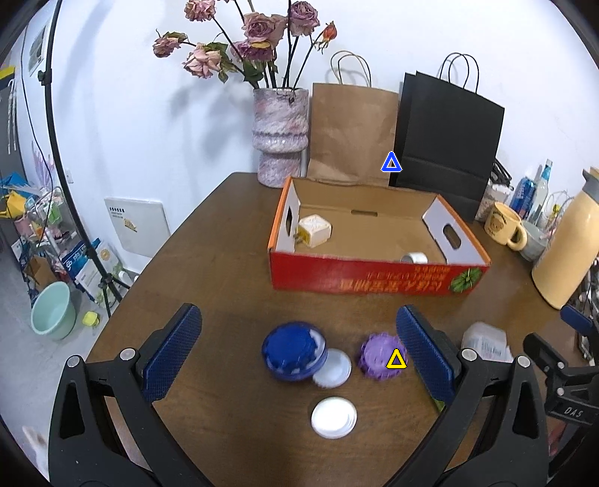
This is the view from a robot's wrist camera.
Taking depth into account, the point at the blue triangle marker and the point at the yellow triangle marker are 458 mm apart.
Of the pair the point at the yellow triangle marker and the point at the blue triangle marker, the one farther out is the point at the blue triangle marker.
